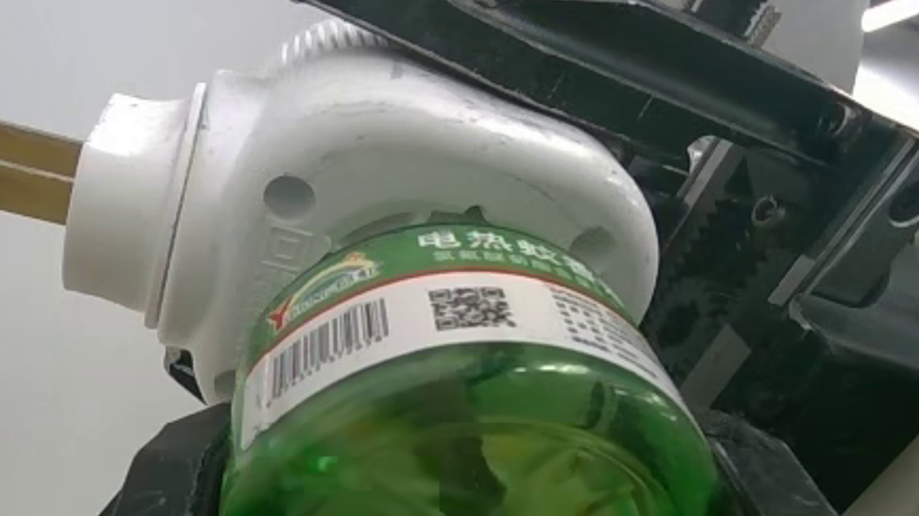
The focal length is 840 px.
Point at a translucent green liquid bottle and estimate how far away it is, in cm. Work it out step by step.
Position in the image: (472, 476)
Edges: (231, 459), (713, 483)
Apparent size = √((713 − 231)² + (483 − 459)²) = 483 px
Actual size ≈ 4.0 cm
Depth = focal length × actual size / apparent size = 840 × 4.0 / 483 = 7.0 cm
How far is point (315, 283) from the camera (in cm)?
7.9
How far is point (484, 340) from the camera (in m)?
0.06
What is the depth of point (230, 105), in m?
0.10
